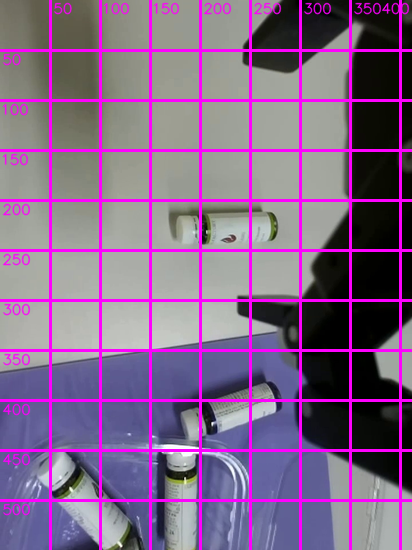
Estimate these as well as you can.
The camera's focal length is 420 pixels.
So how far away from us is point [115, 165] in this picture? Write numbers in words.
thirty-one centimetres
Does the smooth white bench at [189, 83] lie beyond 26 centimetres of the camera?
yes
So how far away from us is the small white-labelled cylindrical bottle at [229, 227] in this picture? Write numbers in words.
thirty-two centimetres
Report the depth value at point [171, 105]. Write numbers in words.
thirty-two centimetres
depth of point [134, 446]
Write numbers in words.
thirty-two centimetres
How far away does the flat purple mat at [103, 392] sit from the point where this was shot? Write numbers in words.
thirty-one centimetres
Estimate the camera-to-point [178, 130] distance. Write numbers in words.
thirty-three centimetres
